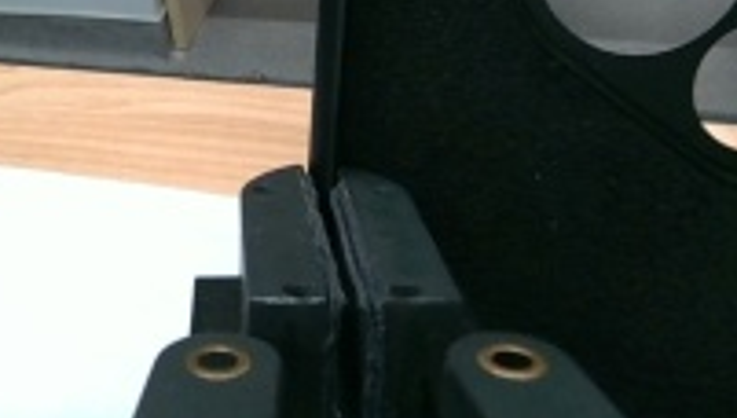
the black phone case seen at (650, 115) camera depth:
113 mm
the spot at pixel (460, 159) range from camera:
112 mm
the spot at pixel (284, 71) z distance from camera:
1446 mm
the spot at pixel (394, 148) observed depth:
112 mm
foreground pick, the spot at pixel (419, 126) vs the spot at pixel (60, 152):
the spot at pixel (419, 126)
the spot at pixel (555, 390) depth estimate:
68 mm
